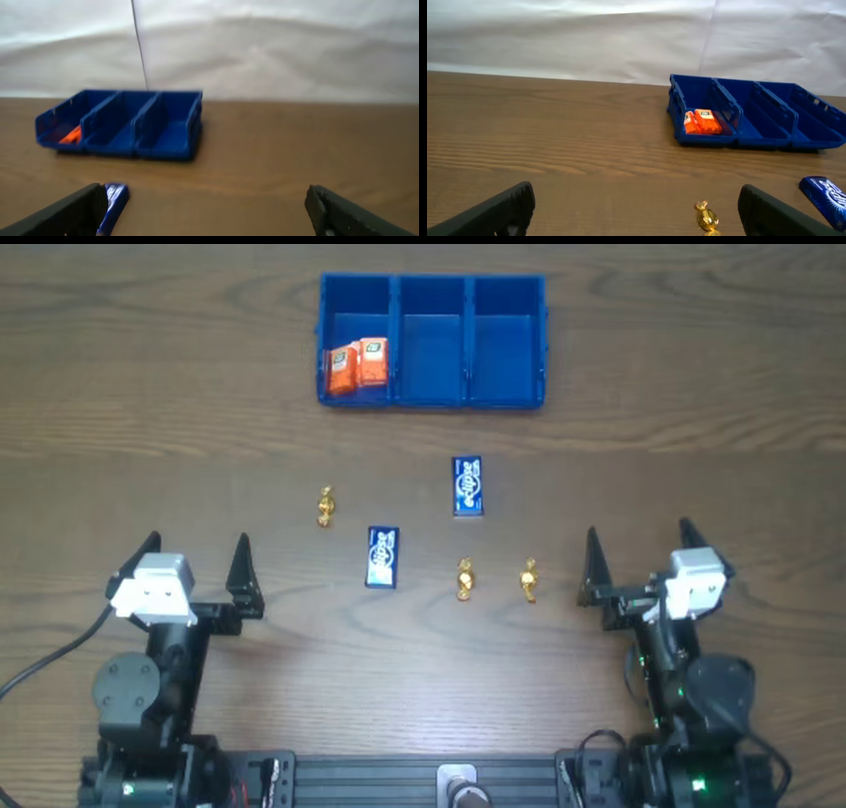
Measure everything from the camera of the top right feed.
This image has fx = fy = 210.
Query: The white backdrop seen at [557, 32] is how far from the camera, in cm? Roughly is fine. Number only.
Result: 53
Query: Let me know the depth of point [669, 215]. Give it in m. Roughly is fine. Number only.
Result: 0.27
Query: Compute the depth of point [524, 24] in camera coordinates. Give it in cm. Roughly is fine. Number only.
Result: 52
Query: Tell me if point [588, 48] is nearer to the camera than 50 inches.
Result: Yep.
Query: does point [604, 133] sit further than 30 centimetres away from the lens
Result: Yep.
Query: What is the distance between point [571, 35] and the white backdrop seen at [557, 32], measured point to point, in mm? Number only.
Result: 33
